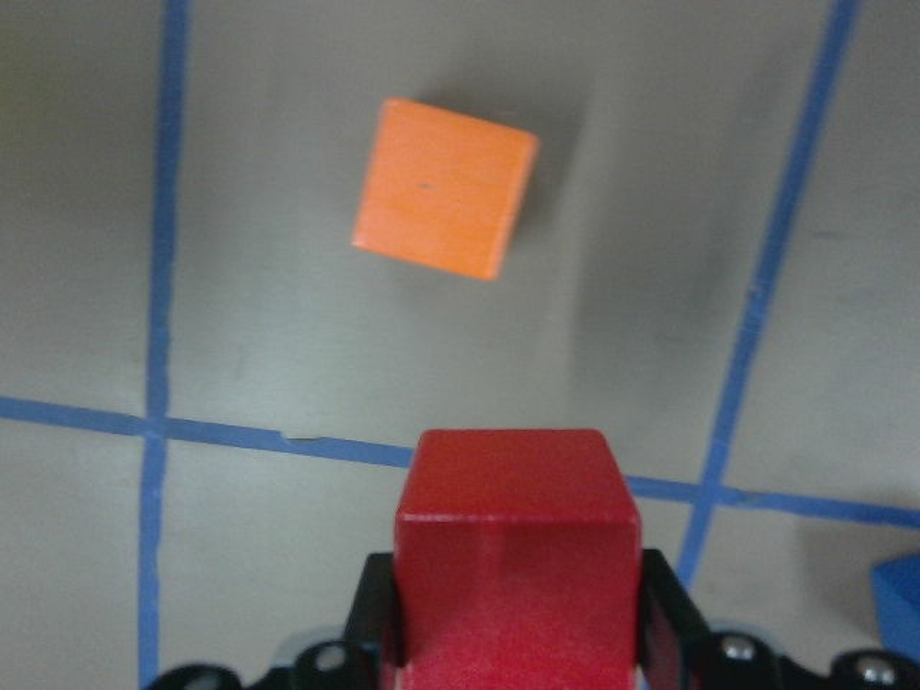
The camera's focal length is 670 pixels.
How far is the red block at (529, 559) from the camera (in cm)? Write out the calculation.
Actual size ≈ 4.8 cm
Edges: (394, 559), (640, 559)
Size in the image = 640 − 394 = 246 px
Distance = focal length × actual size / size in the image = 670 × 4.8 / 246 = 13.1 cm
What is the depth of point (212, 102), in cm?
25.4
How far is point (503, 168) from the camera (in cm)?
21.3
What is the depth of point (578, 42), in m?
0.25
